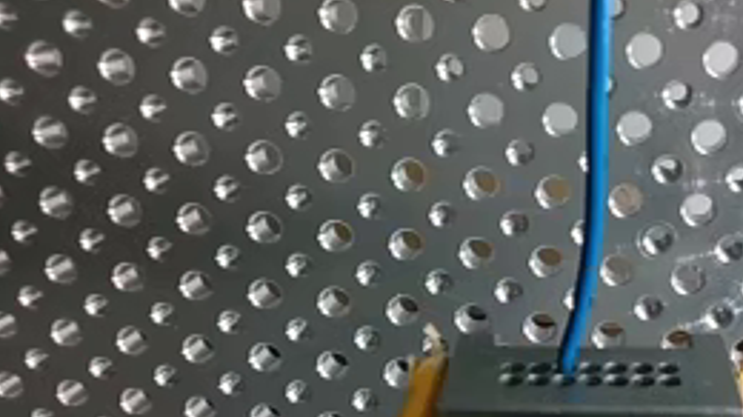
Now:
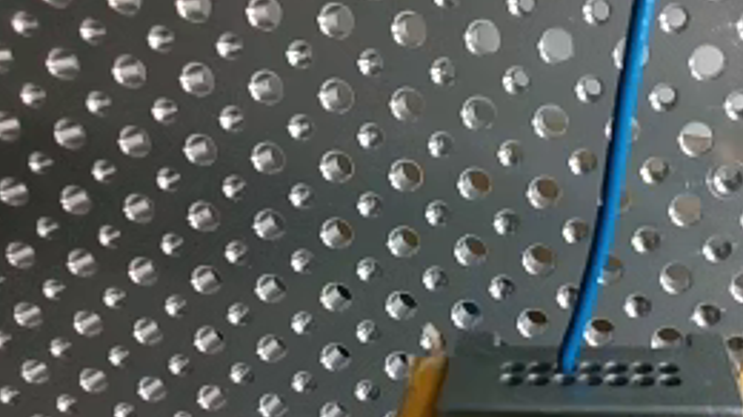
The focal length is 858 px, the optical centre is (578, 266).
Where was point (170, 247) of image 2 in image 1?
[157, 251]
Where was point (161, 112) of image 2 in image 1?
[150, 110]
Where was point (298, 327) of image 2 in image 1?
[293, 334]
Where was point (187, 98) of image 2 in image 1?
[178, 95]
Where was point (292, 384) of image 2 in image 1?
[286, 394]
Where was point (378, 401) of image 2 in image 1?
[377, 410]
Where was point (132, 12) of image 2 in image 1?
[120, 4]
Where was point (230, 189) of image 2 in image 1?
[222, 191]
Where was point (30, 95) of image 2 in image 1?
[6, 92]
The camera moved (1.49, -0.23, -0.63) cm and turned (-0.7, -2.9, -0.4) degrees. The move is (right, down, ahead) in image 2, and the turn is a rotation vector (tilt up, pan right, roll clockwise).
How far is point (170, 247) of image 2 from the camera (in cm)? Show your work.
In image 1: (157, 251)
Lens distortion: small
Without the rotation = (157, 251) rotated by (0.7, 2.9, 0.4) degrees = (210, 238)
Shift in x = 210 - 170 = 40 px
Pixels from centre = 210 - 578 = -368 px
Depth = (focal length * move right - pixels from centre * move ahead) / shift = (858 * 1.49 - (-368) * (-0.63)) / 40 = (1278.42 - 231.84) / 40 = 1046.58 / 40 = 26.2 cm
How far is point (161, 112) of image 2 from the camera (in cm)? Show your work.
In image 1: (150, 110)
Lens distortion: small
Without the rotation = (150, 110) rotated by (0.7, 2.9, 0.4) degrees = (203, 100)
Shift in x = 203 - 161 = 42 px
Pixels from centre = 203 - 578 = -375 px
Depth = (focal length * move right - pixels from centre * move ahead) / shift = (858 * 1.49 - (-375) * (-0.63)) / 42 = (1278.42 - 236.25) / 42 = 1042.17 / 42 = 24.8 cm
